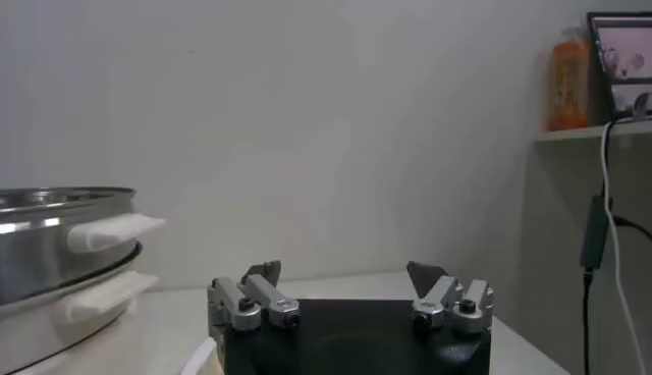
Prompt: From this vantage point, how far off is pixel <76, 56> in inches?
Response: 23.7 in.

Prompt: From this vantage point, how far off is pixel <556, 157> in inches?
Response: 30.0 in.

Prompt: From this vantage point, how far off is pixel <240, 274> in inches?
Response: 26.4 in.

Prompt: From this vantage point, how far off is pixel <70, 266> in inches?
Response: 11.0 in.

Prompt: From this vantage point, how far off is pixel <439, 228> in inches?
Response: 28.6 in.

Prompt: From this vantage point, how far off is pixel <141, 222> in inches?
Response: 13.5 in.

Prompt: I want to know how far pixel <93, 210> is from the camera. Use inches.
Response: 12.0 in.

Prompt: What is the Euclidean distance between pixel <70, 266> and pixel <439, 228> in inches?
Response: 25.2 in.

